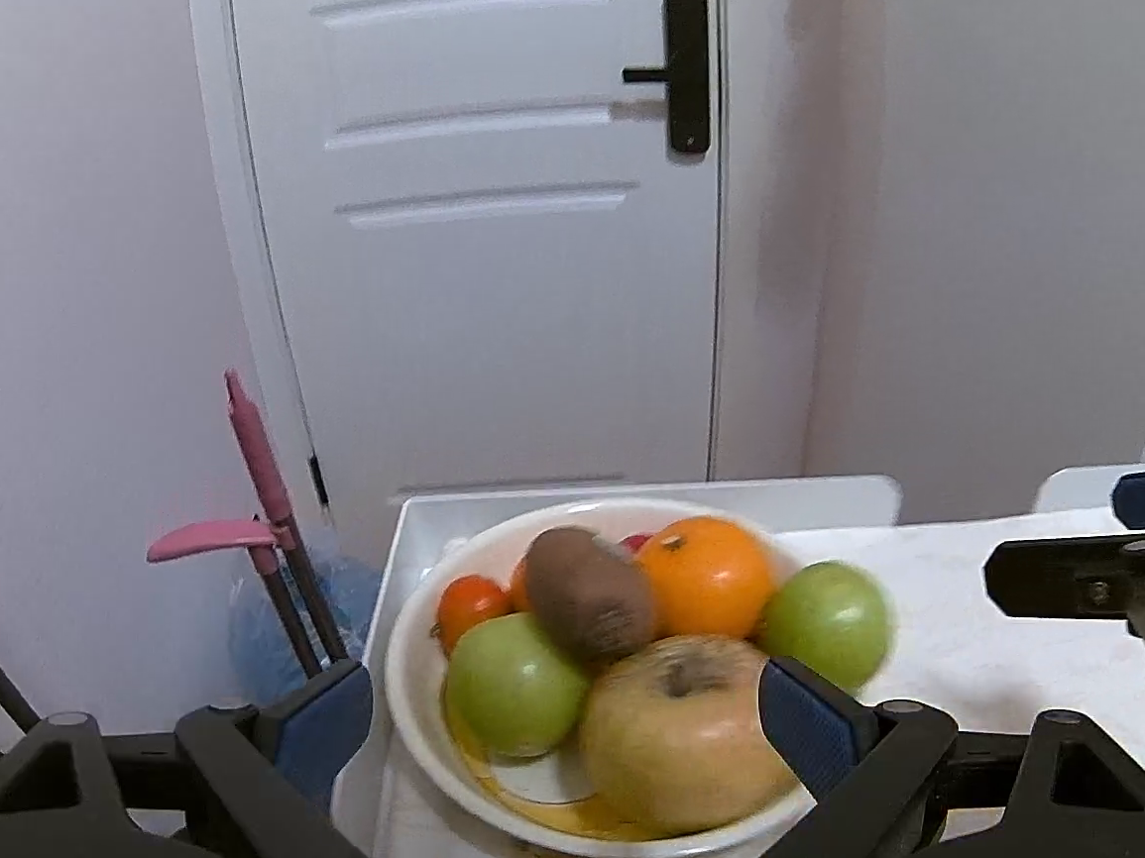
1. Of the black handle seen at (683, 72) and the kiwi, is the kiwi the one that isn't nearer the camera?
no
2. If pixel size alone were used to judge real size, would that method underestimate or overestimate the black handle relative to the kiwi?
underestimate
